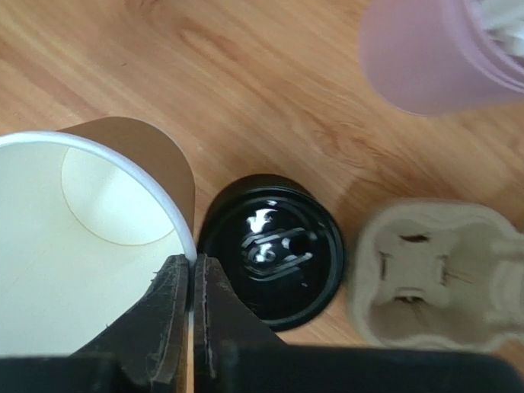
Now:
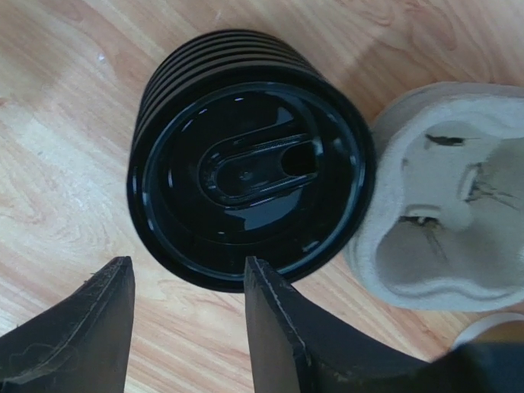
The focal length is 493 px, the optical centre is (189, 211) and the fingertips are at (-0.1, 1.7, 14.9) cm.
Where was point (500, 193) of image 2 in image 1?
[461, 274]
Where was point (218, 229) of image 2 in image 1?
[252, 293]
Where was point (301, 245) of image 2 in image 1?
[303, 305]
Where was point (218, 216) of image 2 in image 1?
[252, 284]
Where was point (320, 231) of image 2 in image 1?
[317, 291]
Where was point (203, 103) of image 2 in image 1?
[237, 210]
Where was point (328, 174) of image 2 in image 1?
[319, 255]
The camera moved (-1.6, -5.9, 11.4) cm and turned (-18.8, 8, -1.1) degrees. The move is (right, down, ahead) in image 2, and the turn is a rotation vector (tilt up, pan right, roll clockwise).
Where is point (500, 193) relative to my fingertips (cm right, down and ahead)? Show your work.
Match in image 1: (461, 274)
Lens distortion: small
With the camera's turn undone = (461, 274) rotated by (18.8, -8, 1.1) degrees = (379, 116)
Parallax in x = 379 - 500 = -121 px
Pixels from centre = 379 - 189 = 190 px
Depth = (focal length * move right - pixels from centre * move ahead) / parallax = (493 * (-1.6) - 190 * 11.4) / (-121) = (-788.8 - 2166) / (-121) = -2954.8 / (-121) = 24.4 cm
Right of the camera = (x - centre x) * depth / focal length = (500 - 189) * 24.4 / 493 = 15.4 cm
Down from the camera = (y - centre y) * depth / focal length = (193 - 211) * 24.4 / 493 = -0.9 cm
Offset = (right, down, depth) - fingertips = (15.4, -0.9, 24.4) - (-0.1, 1.7, 14.9) = (15.5, -2.6, 9.5) cm
Between the fingers? no
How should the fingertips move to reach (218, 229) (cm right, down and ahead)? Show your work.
Match in image 1: (252, 293)
Lens distortion: small
With the camera's turn undone = (252, 293) rotated by (18.8, -8, 1.1) degrees = (182, 130)
Parallax in y = 130 - 229 = -99 px
Pixels from centre = 130 - 211 = -81 px
Depth = (focal length * move down - pixels from centre * move ahead) / parallax = (493 * (-5.9) - (-81) * 11.4) / (-99) = (-2908.7 - (-923.4)) / (-99) = -1985.3 / (-99) = 20.1 cm
Right of the camera = (x - centre x) * depth / focal length = (218 - 189) * 20.1 / 493 = 1.2 cm
Down from the camera = (y - centre y) * depth / focal length = (229 - 211) * 20.1 / 493 = 0.7 cm
Offset = (right, down, depth) - fingertips = (1.2, 0.7, 20.1) - (-0.1, 1.7, 14.9) = (1.3, -1.0, 5.2) cm
Between the fingers? no
